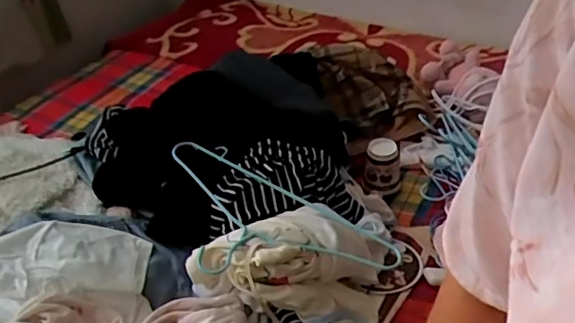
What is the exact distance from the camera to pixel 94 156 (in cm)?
107.3

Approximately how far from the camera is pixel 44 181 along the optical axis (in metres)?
1.04

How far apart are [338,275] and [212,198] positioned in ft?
0.82

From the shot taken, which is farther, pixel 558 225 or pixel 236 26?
pixel 236 26

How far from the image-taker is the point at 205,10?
2.01 metres

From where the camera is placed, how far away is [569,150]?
0.750ft

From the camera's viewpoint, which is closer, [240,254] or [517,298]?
[517,298]

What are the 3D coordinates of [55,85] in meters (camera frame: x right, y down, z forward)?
(-0.664, -0.218, 1.563)

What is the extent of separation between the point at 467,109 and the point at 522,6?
54.3cm

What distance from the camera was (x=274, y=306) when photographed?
0.86 m

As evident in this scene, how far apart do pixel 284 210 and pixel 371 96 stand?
56.0 centimetres

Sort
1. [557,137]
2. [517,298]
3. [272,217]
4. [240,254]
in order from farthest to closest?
[272,217], [240,254], [517,298], [557,137]

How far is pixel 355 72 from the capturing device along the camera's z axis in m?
1.42

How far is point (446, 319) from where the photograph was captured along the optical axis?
0.42m

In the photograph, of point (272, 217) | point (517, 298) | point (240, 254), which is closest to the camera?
point (517, 298)

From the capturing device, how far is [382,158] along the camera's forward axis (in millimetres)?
1147

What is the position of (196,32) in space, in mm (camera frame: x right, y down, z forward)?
(-307, -437, 1839)

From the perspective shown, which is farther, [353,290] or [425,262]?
[425,262]

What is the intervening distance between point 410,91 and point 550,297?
1.23 meters

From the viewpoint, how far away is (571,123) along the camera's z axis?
0.729 ft

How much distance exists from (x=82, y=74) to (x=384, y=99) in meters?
0.88

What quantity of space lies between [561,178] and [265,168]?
0.74m

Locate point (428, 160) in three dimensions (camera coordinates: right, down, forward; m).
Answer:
(0.322, -0.003, 1.244)
